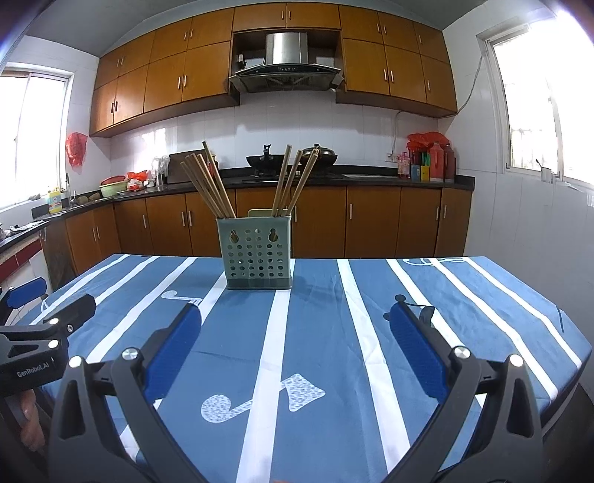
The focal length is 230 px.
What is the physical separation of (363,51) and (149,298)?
6.965ft

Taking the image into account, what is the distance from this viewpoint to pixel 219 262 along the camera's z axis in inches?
21.93

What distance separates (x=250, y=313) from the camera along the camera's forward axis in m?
0.362

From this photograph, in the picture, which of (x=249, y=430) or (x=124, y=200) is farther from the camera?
(x=124, y=200)

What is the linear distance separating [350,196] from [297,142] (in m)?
0.799

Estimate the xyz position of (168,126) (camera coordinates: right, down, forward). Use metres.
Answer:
(-1.285, -1.168, 1.828)

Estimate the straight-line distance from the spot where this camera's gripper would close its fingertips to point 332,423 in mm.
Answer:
155

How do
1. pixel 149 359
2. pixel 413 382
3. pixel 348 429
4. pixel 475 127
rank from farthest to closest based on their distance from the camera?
pixel 475 127 → pixel 413 382 → pixel 348 429 → pixel 149 359

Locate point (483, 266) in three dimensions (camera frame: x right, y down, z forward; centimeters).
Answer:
(54.3, 6.9, 49.0)

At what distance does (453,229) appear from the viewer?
161.3cm

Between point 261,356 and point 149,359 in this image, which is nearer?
point 149,359

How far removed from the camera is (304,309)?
1.220 ft

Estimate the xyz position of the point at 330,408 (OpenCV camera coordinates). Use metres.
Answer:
(0.036, 0.174, 0.191)

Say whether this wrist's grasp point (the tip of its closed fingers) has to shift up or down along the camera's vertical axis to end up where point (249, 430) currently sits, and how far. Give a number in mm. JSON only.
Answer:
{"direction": "down", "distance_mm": 148}

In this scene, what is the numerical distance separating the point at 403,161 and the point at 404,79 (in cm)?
79.7

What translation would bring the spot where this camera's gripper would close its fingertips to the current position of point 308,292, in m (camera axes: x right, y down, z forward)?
(0.022, 0.059, 0.293)

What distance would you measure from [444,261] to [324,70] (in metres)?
1.579

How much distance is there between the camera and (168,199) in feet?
4.894

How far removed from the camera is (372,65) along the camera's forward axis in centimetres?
137.7

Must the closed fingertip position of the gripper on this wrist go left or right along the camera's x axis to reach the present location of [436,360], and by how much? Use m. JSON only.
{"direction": "right", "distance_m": 0.051}

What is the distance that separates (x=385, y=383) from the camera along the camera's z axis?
0.702 ft

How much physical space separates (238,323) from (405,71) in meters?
2.171

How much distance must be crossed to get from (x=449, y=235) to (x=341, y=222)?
994 mm

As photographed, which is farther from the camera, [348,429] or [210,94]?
[210,94]

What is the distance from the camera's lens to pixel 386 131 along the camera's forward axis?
190.1 centimetres

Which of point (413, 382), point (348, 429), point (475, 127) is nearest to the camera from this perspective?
point (348, 429)

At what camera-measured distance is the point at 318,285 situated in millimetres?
449
